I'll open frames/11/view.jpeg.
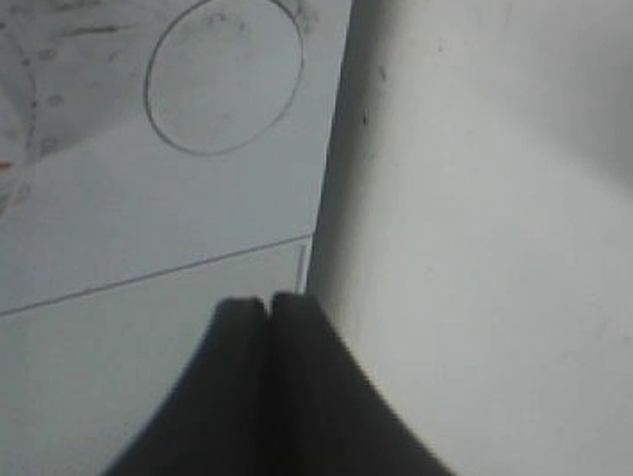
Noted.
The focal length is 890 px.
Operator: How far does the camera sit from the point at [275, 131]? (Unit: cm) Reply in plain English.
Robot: The point at [275, 131] sits 19.2cm from the camera.
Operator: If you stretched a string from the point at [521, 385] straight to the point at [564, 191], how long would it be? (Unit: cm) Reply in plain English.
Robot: The point at [521, 385] and the point at [564, 191] sit about 4.4cm from each other.
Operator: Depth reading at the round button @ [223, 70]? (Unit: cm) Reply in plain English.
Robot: The camera is separated from the round button @ [223, 70] by 17.5cm.
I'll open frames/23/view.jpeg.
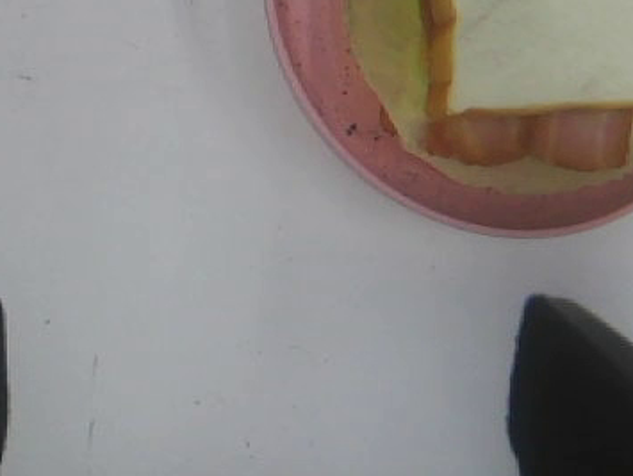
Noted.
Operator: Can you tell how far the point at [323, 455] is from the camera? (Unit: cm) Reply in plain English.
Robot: The point at [323, 455] has a depth from the camera of 37.0cm.
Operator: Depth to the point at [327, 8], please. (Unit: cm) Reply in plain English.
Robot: From the viewpoint of this photo, the point at [327, 8] is 36.8cm away.
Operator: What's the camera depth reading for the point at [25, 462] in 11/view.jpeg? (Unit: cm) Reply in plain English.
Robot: The distance from the camera to the point at [25, 462] in 11/view.jpeg is 20.7cm.
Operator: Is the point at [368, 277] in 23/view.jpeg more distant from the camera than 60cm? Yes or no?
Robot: No
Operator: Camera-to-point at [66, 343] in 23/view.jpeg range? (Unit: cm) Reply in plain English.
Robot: The distance between the lens and the point at [66, 343] in 23/view.jpeg is 35.0cm.
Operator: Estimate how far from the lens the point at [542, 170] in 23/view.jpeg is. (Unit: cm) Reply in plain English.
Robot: The z-distance from the camera to the point at [542, 170] in 23/view.jpeg is 38.2cm.
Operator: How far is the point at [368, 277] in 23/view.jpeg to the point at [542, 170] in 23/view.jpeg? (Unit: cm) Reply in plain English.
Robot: From the point at [368, 277] in 23/view.jpeg to the point at [542, 170] in 23/view.jpeg it is 8.7cm.
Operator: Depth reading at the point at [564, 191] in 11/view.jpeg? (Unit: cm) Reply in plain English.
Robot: The distance between the lens and the point at [564, 191] in 11/view.jpeg is 16.9cm.
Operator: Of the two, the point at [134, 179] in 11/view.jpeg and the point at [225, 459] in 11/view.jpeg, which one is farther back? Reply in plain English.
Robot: Seen from the camera, of the point at [134, 179] in 11/view.jpeg and the point at [225, 459] in 11/view.jpeg the further one is the point at [134, 179] in 11/view.jpeg.
